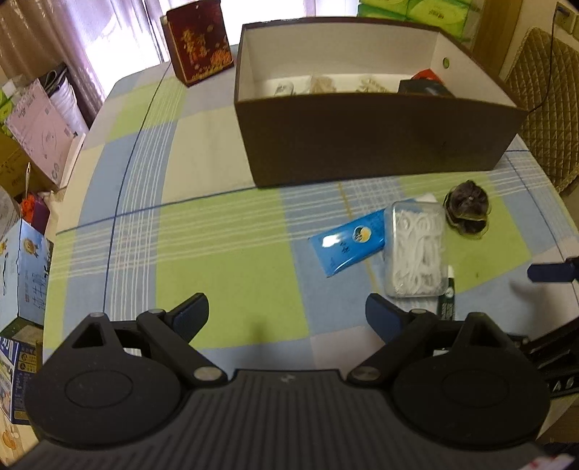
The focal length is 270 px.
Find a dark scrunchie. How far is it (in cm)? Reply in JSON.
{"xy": [468, 209], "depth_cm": 23.7}
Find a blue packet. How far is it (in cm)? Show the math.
Location: (349, 241)
Edges: (346, 223), (362, 260)
Span in the image = √((362 - 346)² + (260 - 223)²) = 40 px
Physical span ≈ 4.1 cm
Distance = focal length · physical span / span in the image = 270 · 4.1 / 40 = 27.7 cm
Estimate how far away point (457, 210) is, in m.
0.249
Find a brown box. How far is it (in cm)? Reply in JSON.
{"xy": [362, 144], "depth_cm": 25.7}
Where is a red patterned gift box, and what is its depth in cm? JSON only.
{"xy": [198, 41], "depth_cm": 36.3}
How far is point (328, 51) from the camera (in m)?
0.375
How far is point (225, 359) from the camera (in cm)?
21.8
